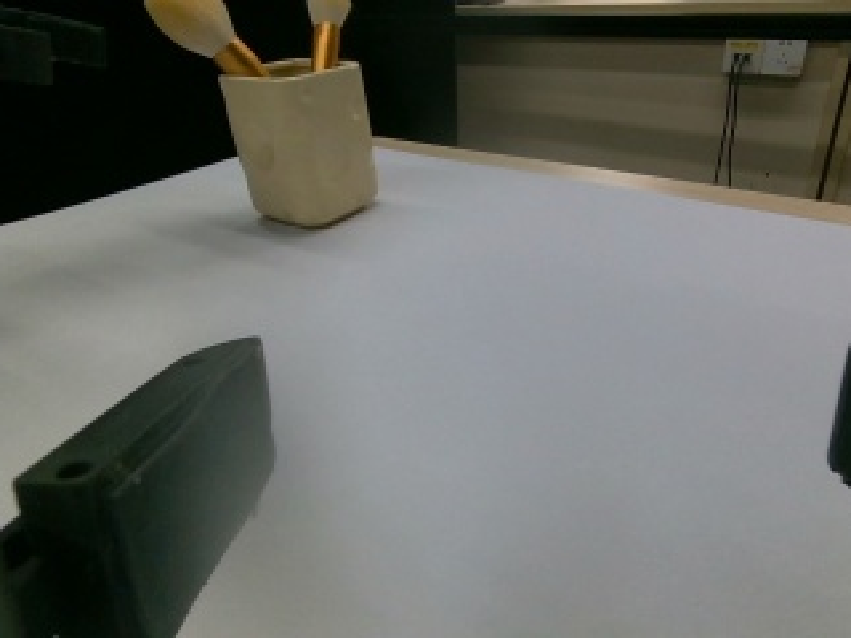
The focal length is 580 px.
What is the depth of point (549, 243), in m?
0.393
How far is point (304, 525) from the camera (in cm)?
20.2
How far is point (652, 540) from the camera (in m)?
0.189
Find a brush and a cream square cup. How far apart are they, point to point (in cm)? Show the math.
Brush: at (198, 30), depth ≈ 37.8 cm
Cream square cup: at (296, 110), depth ≈ 39.1 cm
Offset across the image ≈ 7.8 cm
Depth offset = 39.1 - 37.8 = 1.3 cm
Straight-line distance = sqrt(offset across the image^2 + depth offset^2) = sqrt(7.8^2 + 1.3^2) = 7.9 cm
